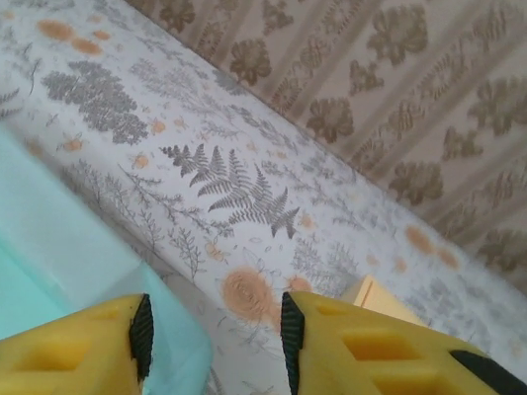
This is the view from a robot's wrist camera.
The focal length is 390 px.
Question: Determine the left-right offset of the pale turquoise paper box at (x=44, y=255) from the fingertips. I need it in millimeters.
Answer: Left 66 mm.

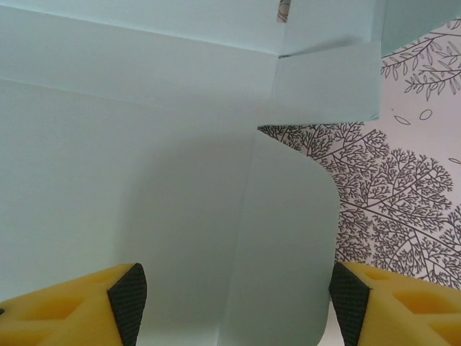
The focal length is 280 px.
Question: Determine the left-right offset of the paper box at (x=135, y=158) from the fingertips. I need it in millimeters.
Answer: Left 46 mm.

